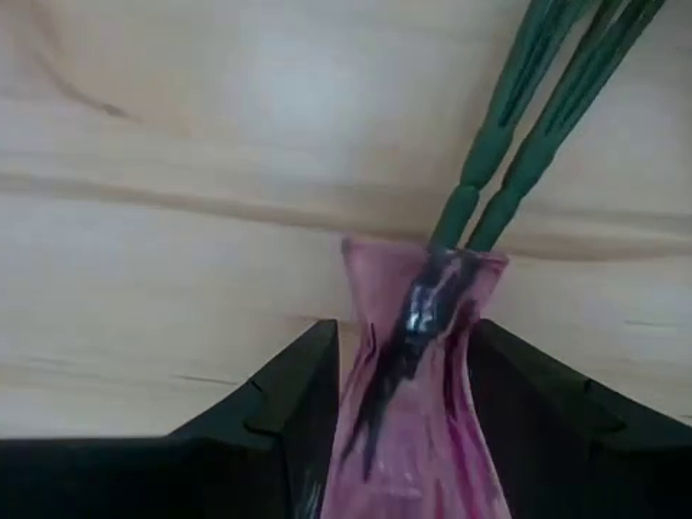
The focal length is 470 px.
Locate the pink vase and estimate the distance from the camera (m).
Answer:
(414, 382), 0.115 m

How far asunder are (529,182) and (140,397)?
0.406ft

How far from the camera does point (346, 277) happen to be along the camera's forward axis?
12.5 centimetres

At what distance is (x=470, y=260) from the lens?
4.55 inches

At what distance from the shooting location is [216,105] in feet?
0.395

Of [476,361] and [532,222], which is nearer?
[476,361]

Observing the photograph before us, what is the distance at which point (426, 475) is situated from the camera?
0.395ft

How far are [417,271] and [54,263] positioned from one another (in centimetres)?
10.1

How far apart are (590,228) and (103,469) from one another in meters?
0.117

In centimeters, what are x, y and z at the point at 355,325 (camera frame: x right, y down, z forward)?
(0.3, 1.8, 12.7)

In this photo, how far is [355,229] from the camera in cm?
12.3

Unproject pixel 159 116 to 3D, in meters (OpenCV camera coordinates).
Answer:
(-0.048, -0.037, 0.122)

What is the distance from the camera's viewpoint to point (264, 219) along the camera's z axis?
125 mm

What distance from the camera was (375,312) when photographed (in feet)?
0.388

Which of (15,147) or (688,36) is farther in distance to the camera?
(15,147)

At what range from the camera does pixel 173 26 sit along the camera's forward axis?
0.118 meters

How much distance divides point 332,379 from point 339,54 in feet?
0.258
